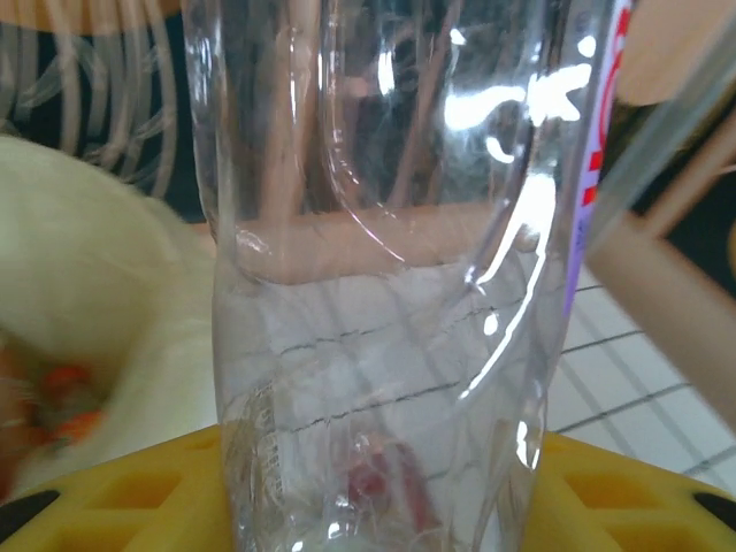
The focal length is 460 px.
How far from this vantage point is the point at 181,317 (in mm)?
191

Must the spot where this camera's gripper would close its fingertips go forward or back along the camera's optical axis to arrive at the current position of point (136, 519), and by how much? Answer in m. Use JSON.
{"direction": "back", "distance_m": 0.035}

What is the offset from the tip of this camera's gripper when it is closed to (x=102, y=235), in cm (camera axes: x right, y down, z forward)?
(-15.7, -6.0, 17.4)

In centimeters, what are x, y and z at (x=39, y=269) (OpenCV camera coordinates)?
(-22.1, -0.6, 30.5)

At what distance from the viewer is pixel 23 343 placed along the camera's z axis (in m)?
0.353

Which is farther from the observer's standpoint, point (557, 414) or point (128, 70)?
point (557, 414)

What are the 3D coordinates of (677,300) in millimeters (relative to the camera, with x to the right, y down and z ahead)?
(511, 36, 737)

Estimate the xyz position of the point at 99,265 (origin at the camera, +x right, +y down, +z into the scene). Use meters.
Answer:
(-0.165, -0.008, 0.280)

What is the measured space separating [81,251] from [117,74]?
170mm

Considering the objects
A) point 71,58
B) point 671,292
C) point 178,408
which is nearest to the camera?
point 178,408

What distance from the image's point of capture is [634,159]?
743 millimetres

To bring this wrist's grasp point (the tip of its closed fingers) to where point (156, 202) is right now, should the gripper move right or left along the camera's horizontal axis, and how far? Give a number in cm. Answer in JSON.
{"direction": "left", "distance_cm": 11.3}

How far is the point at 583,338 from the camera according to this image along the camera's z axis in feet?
2.281

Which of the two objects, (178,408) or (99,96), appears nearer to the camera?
(178,408)

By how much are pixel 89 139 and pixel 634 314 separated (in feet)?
2.730

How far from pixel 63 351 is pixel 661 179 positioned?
2.781 feet

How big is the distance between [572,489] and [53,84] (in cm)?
43.6

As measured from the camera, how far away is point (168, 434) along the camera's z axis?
0.171 metres

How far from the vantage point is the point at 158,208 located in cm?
24.0

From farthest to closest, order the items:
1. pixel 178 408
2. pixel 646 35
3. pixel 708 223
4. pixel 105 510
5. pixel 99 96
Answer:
pixel 708 223 > pixel 646 35 > pixel 99 96 > pixel 178 408 > pixel 105 510

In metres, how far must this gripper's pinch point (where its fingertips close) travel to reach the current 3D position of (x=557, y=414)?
0.568

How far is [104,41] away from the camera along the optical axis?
0.344 m

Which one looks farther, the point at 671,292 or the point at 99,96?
the point at 671,292

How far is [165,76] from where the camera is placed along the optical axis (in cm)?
38.0

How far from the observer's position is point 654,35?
0.571m

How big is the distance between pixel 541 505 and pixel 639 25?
66.6 centimetres

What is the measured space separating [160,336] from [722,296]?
31.41 inches
